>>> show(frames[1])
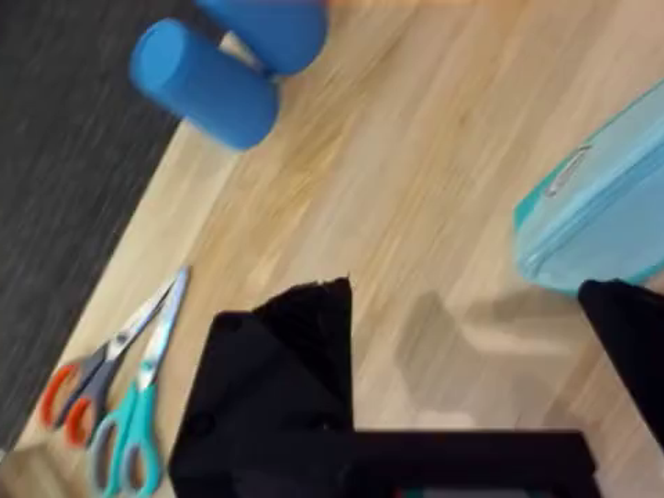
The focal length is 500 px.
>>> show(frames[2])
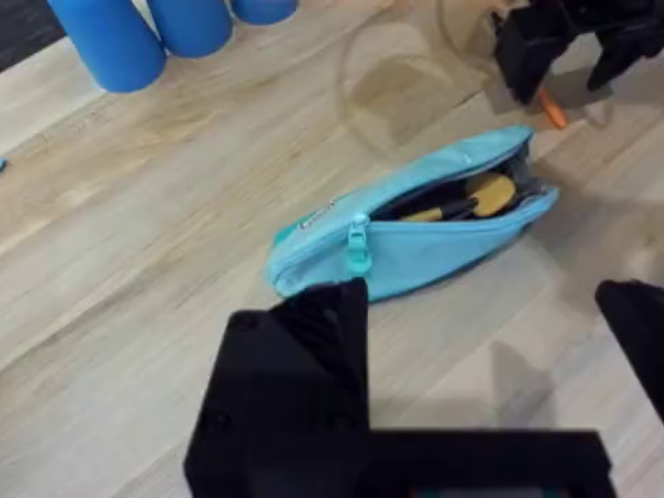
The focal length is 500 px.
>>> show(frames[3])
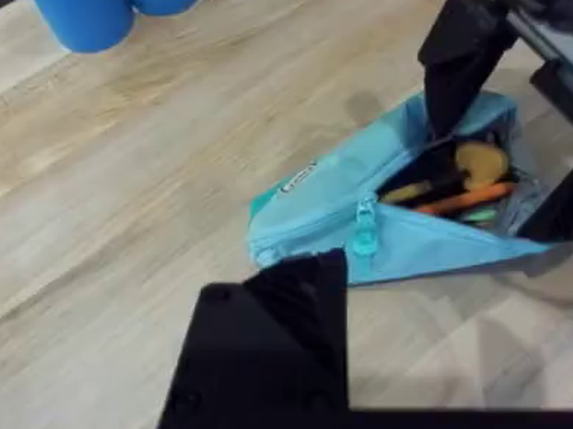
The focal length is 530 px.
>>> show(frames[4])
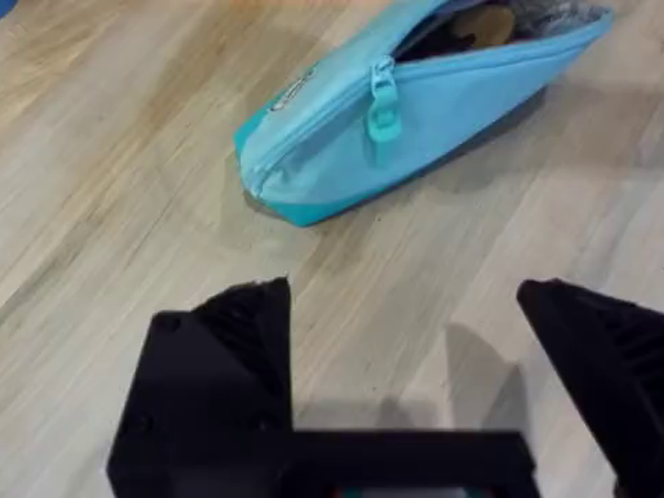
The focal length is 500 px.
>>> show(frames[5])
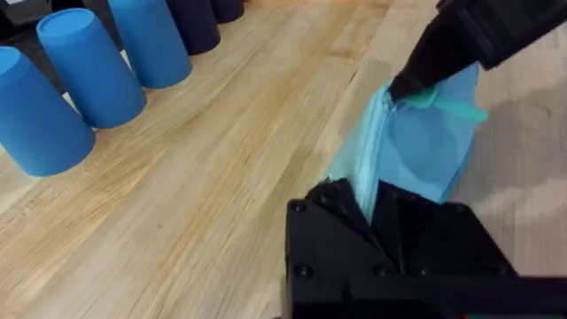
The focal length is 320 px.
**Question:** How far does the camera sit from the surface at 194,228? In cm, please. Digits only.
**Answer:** 27.5

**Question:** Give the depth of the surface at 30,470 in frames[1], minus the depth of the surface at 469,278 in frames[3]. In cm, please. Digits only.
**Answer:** 8.6

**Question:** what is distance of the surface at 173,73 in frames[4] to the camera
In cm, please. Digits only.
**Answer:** 35.9

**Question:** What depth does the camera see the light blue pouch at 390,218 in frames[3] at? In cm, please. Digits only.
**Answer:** 36.1

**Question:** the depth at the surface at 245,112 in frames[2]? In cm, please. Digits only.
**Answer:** 49.5

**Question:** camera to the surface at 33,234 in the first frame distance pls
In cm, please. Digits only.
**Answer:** 213.1

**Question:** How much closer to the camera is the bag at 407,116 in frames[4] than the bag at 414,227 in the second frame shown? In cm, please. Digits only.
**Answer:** 8.1

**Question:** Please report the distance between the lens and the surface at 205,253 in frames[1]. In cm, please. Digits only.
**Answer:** 45.6

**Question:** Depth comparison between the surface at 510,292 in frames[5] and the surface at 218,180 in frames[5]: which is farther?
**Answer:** surface at 218,180 in frames[5]

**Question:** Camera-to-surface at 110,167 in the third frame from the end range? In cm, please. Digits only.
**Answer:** 47.7

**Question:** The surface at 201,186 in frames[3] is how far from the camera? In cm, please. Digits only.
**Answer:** 46.1

